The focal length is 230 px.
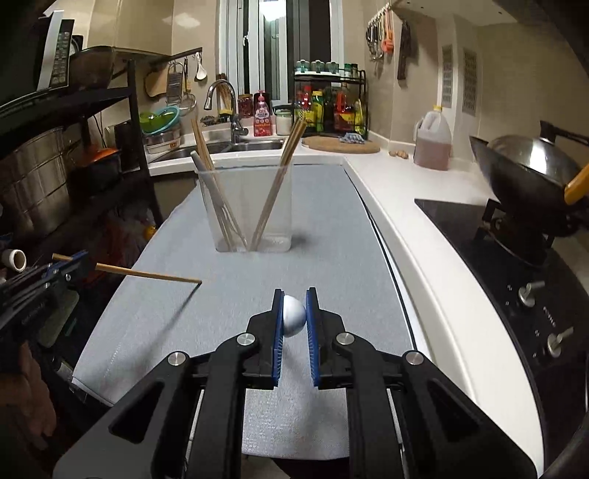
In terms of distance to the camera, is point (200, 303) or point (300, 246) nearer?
point (200, 303)

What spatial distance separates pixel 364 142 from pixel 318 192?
0.49 m

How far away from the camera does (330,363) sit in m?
0.07

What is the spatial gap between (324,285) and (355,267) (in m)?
0.06

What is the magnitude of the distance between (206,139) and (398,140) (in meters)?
1.12

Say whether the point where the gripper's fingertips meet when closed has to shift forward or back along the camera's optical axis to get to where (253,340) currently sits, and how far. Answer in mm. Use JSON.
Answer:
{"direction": "back", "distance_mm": 52}

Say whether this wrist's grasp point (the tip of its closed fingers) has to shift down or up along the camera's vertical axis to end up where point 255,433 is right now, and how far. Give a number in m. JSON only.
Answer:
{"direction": "down", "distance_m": 0.150}

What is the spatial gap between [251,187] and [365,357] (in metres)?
0.31

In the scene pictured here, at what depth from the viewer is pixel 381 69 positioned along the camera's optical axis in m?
0.76

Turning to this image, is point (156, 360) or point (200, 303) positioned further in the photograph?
point (200, 303)

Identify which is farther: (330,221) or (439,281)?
(330,221)

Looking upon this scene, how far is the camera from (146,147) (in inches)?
43.04

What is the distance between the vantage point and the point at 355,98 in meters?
1.05

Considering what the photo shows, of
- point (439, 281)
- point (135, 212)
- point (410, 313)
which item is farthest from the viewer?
point (135, 212)

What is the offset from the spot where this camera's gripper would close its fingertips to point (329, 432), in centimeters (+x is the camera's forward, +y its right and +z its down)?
(2.8, 3.3, 14.8)

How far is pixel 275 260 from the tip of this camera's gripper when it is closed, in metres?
0.25

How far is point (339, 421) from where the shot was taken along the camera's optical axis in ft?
0.55

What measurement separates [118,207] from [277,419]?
108.8 centimetres

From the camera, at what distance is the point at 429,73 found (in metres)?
0.62

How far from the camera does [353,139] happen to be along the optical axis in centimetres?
90.3

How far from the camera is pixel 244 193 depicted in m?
0.34

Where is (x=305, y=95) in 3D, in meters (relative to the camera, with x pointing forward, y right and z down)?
(1.013, 0.060, -0.764)

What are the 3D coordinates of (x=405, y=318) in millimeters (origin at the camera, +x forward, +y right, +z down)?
(268, 151, 105)

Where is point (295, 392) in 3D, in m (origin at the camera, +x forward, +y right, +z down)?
(0.198, 0.002, 0.158)

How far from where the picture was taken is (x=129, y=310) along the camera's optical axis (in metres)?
0.27

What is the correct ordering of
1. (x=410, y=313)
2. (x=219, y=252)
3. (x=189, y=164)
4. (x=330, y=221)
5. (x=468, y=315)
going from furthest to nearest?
1. (x=189, y=164)
2. (x=330, y=221)
3. (x=219, y=252)
4. (x=410, y=313)
5. (x=468, y=315)

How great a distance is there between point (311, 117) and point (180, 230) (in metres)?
0.94
